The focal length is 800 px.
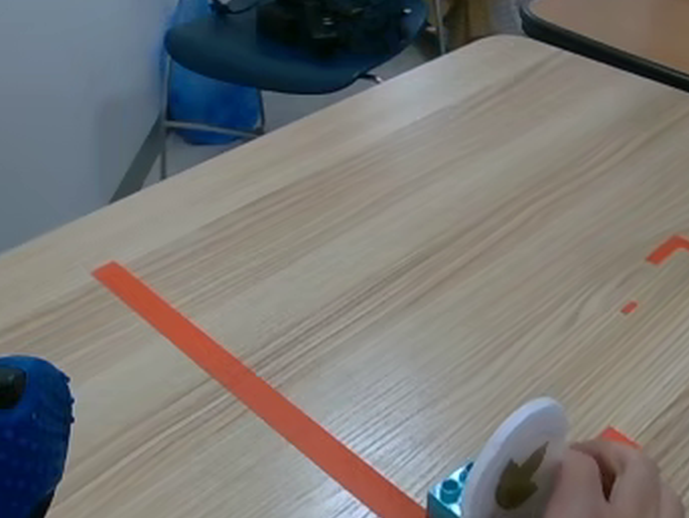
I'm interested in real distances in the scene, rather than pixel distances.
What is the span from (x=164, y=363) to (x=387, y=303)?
0.478 feet

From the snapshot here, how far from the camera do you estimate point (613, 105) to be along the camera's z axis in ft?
2.419

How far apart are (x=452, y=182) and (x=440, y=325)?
6.61 inches

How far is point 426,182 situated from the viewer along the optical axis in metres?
0.624

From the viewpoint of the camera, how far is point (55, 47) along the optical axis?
143.7cm

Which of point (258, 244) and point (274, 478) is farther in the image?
point (258, 244)

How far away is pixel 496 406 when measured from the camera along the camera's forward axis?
439mm

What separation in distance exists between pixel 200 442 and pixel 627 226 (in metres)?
0.351

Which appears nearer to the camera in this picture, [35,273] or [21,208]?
[35,273]

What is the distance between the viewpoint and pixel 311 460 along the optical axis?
0.405m

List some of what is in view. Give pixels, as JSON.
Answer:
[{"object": "light-blue block", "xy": [452, 500]}]

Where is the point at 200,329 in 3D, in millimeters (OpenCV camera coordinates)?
(-89, 44, 486)

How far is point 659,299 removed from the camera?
1.702ft

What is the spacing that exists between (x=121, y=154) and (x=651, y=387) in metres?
1.550

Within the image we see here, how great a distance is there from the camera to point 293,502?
0.384m

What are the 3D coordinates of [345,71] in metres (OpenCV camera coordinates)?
(0.001, -0.347, 1.541)

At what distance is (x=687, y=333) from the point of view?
492 mm

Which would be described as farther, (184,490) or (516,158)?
(516,158)
